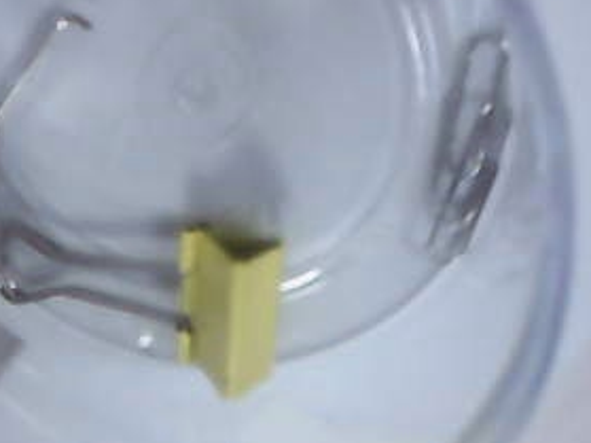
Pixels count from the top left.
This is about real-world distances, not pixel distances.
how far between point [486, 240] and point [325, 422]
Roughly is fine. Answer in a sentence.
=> The real-world distance between point [486, 240] and point [325, 422] is approximately 2 inches.
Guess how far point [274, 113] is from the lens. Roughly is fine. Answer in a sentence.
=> The distance between the lens and point [274, 113] is 6 inches.
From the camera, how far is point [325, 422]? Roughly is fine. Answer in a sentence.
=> Relative to the camera, point [325, 422] sits at a depth of 7 inches.
